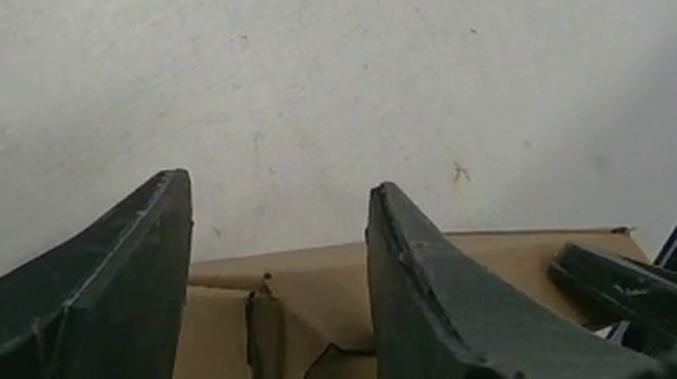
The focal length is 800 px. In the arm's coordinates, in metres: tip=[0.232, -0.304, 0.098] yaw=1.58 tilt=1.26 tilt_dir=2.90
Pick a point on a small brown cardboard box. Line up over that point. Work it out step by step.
Small brown cardboard box: pixel (276, 333)
Where the gripper would land: (92, 237)
Error right in the image: about 0.002 m
Error up in the image: about -0.025 m
Image right, in the arm's axes = (cos(yaw), sin(yaw)) = (cos(1.58), sin(1.58)) = (-0.009, 1.000)
Image up, in the arm's axes = (-sin(yaw), cos(yaw)) = (-1.000, -0.009)
Move = error right * image right + error up * image up = 0.002 * (-0.009, 1.000) + (-0.025) * (-1.000, -0.009) = (0.025, 0.002) m
Target = tip + move = (0.232, -0.304) + (0.025, 0.002) = (0.257, -0.302) m
Distance to move = sqrt(0.025^2 + 0.002^2) = 0.025 m
Already lined up (within 0.02 m)? 0.025 >= 0.02, so no
